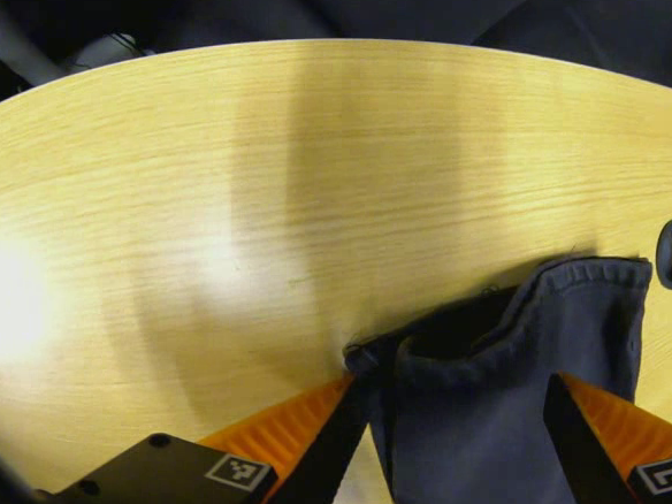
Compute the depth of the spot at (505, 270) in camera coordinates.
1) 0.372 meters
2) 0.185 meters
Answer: 2
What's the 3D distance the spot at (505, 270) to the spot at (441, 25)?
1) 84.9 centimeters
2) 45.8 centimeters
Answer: 2
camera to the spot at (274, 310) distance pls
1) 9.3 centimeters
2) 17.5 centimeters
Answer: 2
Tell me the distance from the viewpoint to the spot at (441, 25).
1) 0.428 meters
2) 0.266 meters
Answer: 1
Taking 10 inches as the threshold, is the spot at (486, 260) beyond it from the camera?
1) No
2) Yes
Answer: 1
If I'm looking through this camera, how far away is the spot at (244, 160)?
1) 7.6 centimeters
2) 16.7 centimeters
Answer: 2
